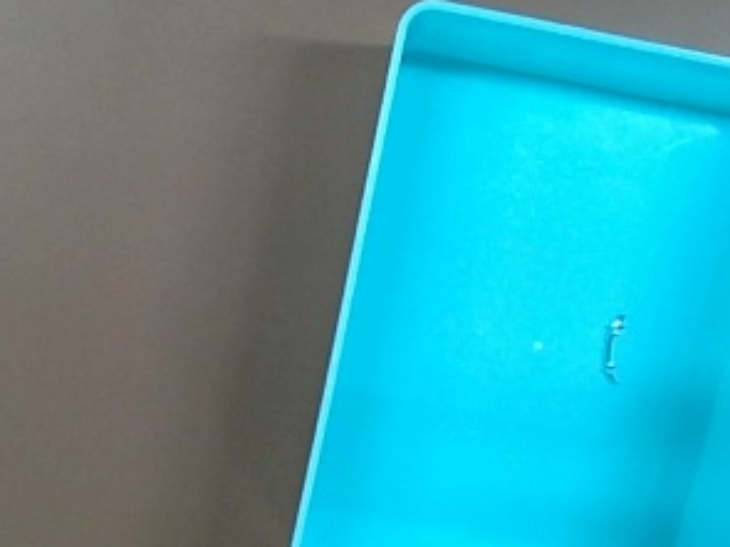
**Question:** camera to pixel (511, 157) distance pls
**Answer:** Approximately 21.3 in

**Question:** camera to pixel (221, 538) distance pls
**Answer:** Approximately 21.9 in

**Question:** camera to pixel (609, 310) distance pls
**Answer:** Approximately 22.0 in

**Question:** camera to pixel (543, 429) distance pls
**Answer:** Approximately 22.2 in

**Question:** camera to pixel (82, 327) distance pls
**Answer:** Approximately 21.0 in

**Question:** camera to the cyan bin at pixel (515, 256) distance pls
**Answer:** Approximately 21.6 in

